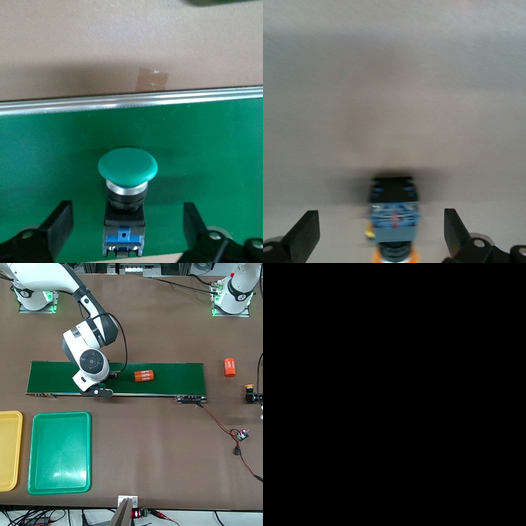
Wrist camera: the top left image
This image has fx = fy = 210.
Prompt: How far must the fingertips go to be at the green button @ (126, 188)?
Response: 3 cm

